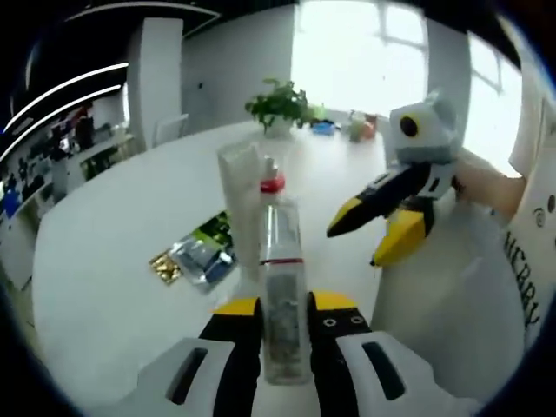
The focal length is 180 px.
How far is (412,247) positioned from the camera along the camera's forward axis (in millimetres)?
113

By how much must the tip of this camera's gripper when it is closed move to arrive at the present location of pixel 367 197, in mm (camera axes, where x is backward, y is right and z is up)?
(-49, 89, 61)

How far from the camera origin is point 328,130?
3.733 feet

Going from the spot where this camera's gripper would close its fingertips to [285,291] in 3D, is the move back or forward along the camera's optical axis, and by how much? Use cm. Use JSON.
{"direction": "back", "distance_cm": 3.0}

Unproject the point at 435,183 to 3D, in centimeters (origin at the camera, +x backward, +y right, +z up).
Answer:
(-12.2, 13.7, 2.2)

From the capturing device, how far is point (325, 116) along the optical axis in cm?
144.8

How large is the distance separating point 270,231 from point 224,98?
319.4 centimetres

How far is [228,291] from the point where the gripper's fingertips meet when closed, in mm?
146

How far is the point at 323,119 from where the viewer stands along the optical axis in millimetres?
1290

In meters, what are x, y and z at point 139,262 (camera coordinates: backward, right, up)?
(-0.248, -0.257, -0.099)

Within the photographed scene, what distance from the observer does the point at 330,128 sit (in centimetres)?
112.9

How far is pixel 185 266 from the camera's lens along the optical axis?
25.8 centimetres

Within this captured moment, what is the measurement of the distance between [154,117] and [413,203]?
3.072m

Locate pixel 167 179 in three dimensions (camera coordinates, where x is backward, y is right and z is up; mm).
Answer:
(-521, -380, 94)

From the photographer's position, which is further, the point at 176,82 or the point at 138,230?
the point at 176,82

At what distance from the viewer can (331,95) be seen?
1.987 meters

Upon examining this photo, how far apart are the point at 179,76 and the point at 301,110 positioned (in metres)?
2.622

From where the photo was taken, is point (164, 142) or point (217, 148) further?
point (164, 142)

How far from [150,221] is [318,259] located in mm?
366

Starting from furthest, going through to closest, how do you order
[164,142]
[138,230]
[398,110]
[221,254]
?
1. [164,142]
2. [138,230]
3. [221,254]
4. [398,110]

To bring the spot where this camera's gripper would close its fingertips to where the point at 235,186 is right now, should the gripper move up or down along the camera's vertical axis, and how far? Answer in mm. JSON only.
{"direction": "up", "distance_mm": 71}

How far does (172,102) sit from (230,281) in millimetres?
3132

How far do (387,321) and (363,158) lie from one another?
0.727 m

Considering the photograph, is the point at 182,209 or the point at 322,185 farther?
the point at 322,185

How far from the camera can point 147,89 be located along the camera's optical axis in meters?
1.679

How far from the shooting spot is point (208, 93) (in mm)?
2591

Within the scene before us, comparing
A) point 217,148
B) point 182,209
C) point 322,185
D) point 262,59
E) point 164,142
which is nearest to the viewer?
point 182,209
